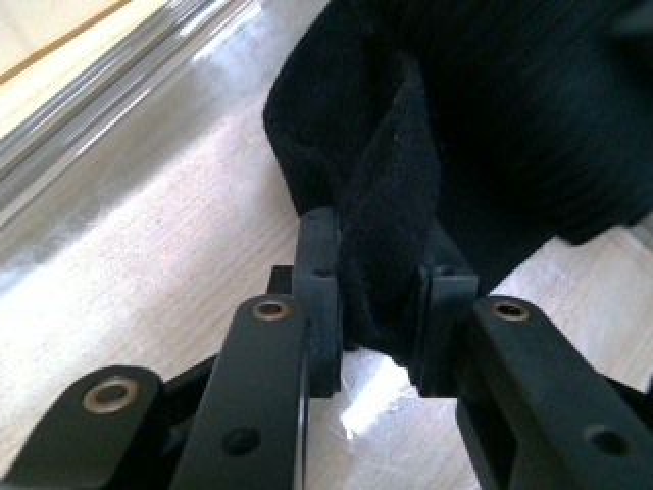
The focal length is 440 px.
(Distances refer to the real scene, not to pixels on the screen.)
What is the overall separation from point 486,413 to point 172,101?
0.106 m

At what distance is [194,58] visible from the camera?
0.404ft

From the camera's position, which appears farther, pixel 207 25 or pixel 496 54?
pixel 207 25

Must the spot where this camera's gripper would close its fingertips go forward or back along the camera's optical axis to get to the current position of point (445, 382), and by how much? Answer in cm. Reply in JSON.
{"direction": "back", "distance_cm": 3.9}

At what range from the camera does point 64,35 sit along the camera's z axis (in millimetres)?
112

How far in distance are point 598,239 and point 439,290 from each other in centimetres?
10.5

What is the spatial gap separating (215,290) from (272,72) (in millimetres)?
64

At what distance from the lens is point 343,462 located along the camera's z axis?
0.112m

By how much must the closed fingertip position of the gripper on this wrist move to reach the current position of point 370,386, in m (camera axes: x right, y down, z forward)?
(0.000, 0.035, 0.005)

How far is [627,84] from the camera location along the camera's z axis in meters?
0.077

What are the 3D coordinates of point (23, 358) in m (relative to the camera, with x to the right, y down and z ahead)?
(-0.069, 0.026, 0.101)

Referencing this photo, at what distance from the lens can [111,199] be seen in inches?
4.39

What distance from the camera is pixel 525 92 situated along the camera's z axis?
0.080 m

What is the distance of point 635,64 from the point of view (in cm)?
7.3

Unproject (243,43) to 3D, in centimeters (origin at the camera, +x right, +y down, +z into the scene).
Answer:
(-2.4, -5.8, 12.7)

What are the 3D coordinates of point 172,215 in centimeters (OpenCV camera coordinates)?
(-3.9, -0.8, 11.4)

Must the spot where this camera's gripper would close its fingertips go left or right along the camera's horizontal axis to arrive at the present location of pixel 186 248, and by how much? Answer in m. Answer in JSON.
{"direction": "left", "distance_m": 0.047}

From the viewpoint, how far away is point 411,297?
0.071 metres

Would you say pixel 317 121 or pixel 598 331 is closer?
pixel 317 121

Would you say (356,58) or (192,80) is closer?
(356,58)

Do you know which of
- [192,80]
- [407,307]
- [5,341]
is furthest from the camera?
[192,80]

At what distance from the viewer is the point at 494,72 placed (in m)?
0.081

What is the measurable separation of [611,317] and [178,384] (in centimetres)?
13.3

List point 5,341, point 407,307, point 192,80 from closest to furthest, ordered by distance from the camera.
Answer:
1. point 407,307
2. point 5,341
3. point 192,80

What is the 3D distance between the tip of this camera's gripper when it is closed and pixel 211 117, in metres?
0.058

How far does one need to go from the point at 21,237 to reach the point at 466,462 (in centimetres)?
12.6

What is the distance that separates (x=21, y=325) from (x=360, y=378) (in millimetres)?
82
